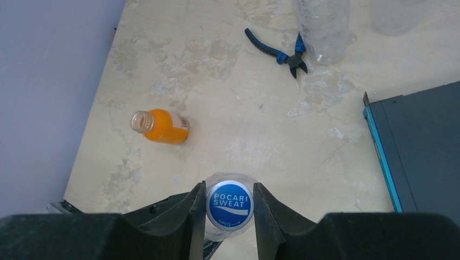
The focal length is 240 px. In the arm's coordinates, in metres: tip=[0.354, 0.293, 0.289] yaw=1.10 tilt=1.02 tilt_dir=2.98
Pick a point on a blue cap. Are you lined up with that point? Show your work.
Blue cap: at (229, 199)
Spot straight below the gripper: (230, 190)
Offset right in the image ≈ 0.009 m
Offset up in the image ≈ -0.004 m
Image right, in the arm's axes = (cos(yaw), sin(yaw)) = (cos(1.10), sin(1.10)) = (0.454, 0.891)
Image up, in the arm's axes = (-sin(yaw), cos(yaw)) = (-0.891, 0.454)
Move = offset right × image right + offset up × image up = 0.009 × (0.454, 0.891) + (-0.004) × (-0.891, 0.454) = (0.008, 0.006) m
New position = tip + move = (0.354, 0.293) + (0.008, 0.006) = (0.362, 0.299) m
Length of the move = √(0.008² + 0.006²) = 0.010 m
Lined up (within 0.02 m)? 0.010 < 0.02, so yes
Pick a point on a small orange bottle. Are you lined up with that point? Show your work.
Small orange bottle: at (163, 127)
Spot straight below the gripper: (230, 190)
Offset right in the image ≈ -0.226 m
Offset up in the image ≈ 0.107 m
Image right, in the arm's axes = (cos(yaw), sin(yaw)) = (cos(1.10), sin(1.10)) = (0.454, 0.891)
Image up, in the arm's axes = (-sin(yaw), cos(yaw)) = (-0.891, 0.454)
Move = offset right × image right + offset up × image up = -0.226 × (0.454, 0.891) + 0.107 × (-0.891, 0.454) = (-0.198, -0.153) m
New position = tip + move = (0.354, 0.293) + (-0.198, -0.153) = (0.156, 0.140) m
Length of the move = √((-0.198)² + (-0.153)²) = 0.250 m
Lined up (within 0.02 m)? 0.250 ≥ 0.02, so no
